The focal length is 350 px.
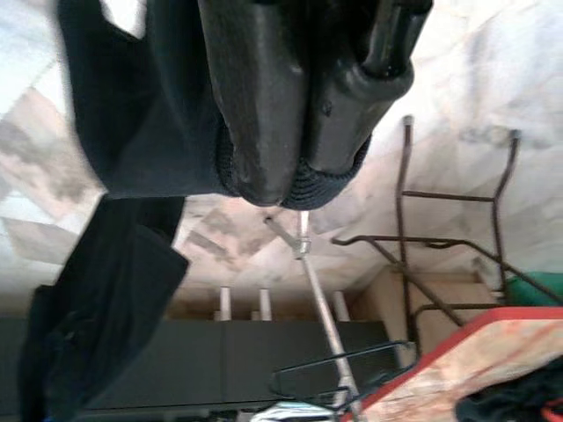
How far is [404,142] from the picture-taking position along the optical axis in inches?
42.29

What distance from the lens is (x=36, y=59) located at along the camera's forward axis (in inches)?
32.44

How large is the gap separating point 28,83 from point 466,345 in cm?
110.5

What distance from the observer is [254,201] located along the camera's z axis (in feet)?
0.30

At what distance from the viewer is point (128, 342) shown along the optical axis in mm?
549

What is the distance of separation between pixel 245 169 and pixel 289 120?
0.053 feet

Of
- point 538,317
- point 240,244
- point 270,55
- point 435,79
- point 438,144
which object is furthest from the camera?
point 240,244

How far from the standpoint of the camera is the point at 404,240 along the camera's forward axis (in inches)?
43.40

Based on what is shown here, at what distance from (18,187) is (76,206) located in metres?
0.17

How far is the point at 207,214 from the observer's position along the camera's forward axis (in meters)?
1.27

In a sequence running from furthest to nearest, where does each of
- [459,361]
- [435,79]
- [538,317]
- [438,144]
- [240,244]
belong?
1. [240,244]
2. [438,144]
3. [435,79]
4. [459,361]
5. [538,317]

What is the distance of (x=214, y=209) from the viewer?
1.26 metres

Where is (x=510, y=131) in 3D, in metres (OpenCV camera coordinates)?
(0.774, -0.288, 1.176)

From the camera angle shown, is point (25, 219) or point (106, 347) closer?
point (106, 347)

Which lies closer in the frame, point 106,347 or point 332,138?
point 332,138

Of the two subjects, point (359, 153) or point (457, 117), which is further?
point (457, 117)

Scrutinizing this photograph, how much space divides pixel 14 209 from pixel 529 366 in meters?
1.48

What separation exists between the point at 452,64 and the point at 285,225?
2.496 ft

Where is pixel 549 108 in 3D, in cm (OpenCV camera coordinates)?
(86.4, -34.8, 112.4)

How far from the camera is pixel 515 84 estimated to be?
1.04m

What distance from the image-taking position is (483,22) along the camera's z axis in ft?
2.95

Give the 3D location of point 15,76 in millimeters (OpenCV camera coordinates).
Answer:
(-640, -340, 846)

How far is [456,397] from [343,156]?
0.96 m
